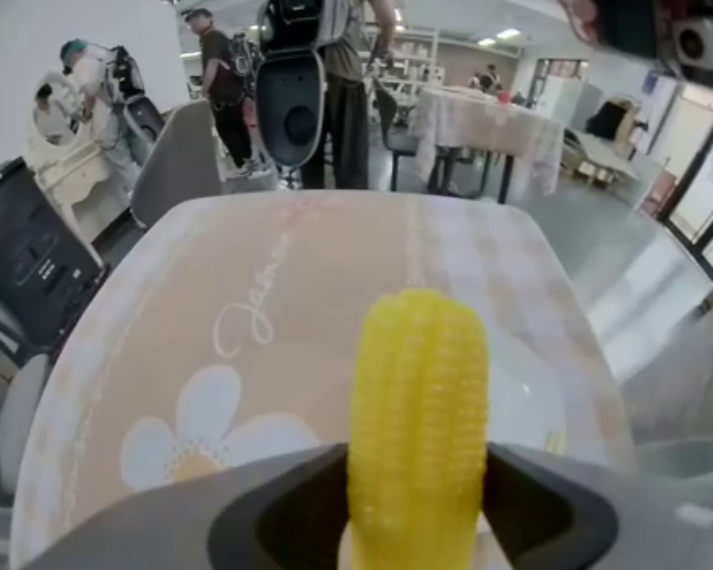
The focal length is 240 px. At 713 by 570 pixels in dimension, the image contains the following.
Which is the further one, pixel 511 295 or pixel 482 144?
pixel 482 144

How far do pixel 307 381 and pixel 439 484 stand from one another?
0.137 meters

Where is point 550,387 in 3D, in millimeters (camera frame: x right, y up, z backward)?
(149, -77, -140)

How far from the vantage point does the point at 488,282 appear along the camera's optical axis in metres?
0.233

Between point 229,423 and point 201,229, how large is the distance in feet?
0.985

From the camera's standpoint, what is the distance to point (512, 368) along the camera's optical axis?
6.22 inches

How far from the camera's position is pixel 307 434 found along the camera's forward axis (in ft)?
0.491

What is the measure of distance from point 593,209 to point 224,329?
329.7 centimetres

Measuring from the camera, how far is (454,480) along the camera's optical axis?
5.7 centimetres

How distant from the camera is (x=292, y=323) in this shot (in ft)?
0.717

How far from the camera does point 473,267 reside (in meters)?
0.250

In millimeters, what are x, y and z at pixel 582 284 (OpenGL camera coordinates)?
(1402, 61, -1139)

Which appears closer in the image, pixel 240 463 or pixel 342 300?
pixel 240 463

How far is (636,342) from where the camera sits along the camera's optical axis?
80.0 cm

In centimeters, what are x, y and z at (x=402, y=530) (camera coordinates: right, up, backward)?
(1.1, -7.8, -5.4)

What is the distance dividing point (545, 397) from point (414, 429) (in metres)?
0.151

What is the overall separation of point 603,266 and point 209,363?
2210mm

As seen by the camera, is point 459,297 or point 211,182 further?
point 211,182

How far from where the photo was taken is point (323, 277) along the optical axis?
0.840 ft

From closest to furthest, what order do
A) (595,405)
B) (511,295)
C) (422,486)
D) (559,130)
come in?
(422,486) < (595,405) < (511,295) < (559,130)

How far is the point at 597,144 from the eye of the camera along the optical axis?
247.6cm

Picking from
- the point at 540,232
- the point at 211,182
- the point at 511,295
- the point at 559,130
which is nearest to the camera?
the point at 511,295

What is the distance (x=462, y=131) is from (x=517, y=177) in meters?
1.811
